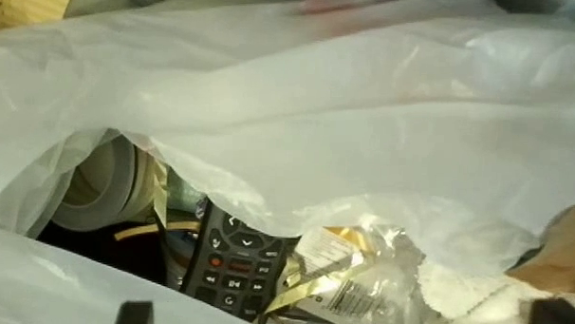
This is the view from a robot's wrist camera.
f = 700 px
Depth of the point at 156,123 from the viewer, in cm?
20.5 cm
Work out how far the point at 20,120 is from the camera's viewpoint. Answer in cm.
19.9 cm
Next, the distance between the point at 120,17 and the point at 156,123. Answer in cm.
4.1 cm
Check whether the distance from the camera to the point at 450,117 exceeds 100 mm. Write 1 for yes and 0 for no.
1
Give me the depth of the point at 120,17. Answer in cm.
22.3 cm
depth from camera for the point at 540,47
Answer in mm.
235 mm
